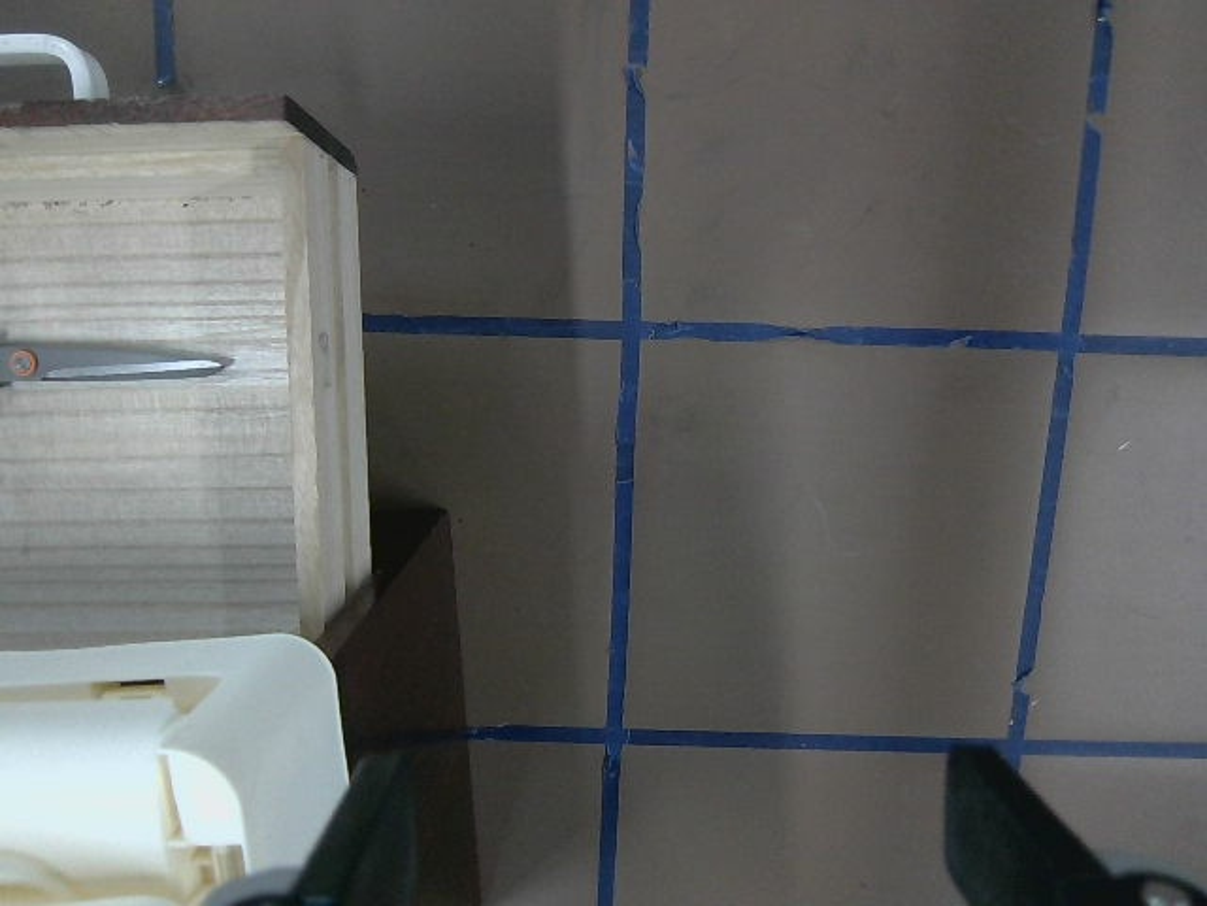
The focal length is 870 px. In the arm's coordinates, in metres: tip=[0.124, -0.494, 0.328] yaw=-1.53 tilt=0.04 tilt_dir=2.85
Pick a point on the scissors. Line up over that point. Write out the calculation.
Scissors: at (23, 359)
Going straight down, the gripper lands at: (638, 479)
Error right in the image ≈ -0.255 m
Error up in the image ≈ 0.075 m
Image right, in the arm's axes = (cos(yaw), sin(yaw)) = (cos(-1.53), sin(-1.53)) = (0.041, -0.999)
Image up, in the arm's axes = (-sin(yaw), cos(yaw)) = (0.999, 0.041)
Move = error right × image right + error up × image up = -0.255 × (0.041, -0.999) + 0.075 × (0.999, 0.041) = (0.064, 0.258) m
Target = tip + move = (0.124, -0.494) + (0.064, 0.258) = (0.188, -0.236) m
Distance to move = √(0.064² + 0.258²) = 0.266 m
Already lined up (within 0.02 m)? 0.266 ≥ 0.02, so no
